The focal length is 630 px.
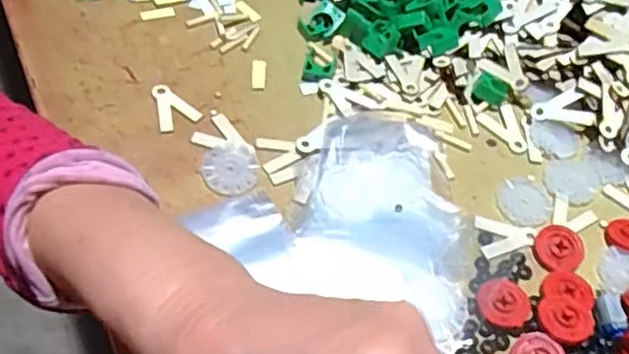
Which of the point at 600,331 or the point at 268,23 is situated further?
the point at 268,23

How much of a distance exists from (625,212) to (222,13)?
0.35 m

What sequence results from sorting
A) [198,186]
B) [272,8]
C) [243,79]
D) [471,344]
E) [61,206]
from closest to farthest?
[61,206], [471,344], [198,186], [243,79], [272,8]

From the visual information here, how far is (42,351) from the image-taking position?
3.408ft

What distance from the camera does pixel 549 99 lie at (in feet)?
1.64

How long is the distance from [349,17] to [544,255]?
24.1 cm

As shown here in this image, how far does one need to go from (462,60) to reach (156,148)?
249 millimetres

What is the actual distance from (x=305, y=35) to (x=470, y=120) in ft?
0.50

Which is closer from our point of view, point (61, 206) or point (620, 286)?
point (61, 206)

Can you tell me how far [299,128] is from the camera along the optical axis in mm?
460

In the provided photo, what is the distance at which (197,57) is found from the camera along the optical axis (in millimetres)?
500

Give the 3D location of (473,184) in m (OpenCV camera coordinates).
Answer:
(0.115, 0.006, 0.458)

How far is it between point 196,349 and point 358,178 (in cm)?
25.9

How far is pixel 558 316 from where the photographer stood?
38.7 centimetres

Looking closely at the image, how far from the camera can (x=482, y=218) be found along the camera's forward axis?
440 mm

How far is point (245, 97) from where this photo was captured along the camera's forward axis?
48.1 centimetres

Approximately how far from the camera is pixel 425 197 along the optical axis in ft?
1.45

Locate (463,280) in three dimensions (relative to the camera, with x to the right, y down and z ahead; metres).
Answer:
(0.096, 0.067, 0.406)

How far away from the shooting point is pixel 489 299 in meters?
0.40

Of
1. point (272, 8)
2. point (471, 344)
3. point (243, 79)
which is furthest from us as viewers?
point (272, 8)

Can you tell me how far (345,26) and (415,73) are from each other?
7.0cm

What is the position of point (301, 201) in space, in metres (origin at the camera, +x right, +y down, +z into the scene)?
(-0.009, 0.017, 0.433)

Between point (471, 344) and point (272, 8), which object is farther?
point (272, 8)
